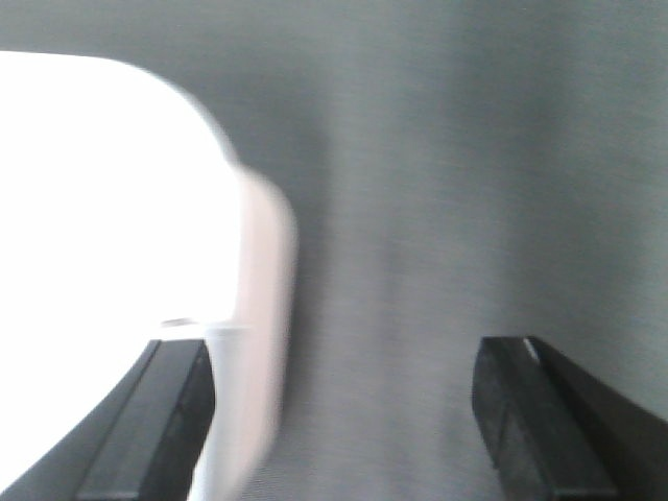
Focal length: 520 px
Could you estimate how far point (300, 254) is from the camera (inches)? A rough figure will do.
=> 12 inches
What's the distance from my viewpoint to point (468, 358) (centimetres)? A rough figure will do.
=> 29 centimetres
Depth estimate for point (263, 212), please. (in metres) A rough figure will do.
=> 0.23 metres
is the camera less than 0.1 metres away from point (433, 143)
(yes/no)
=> No
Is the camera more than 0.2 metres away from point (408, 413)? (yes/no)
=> Yes
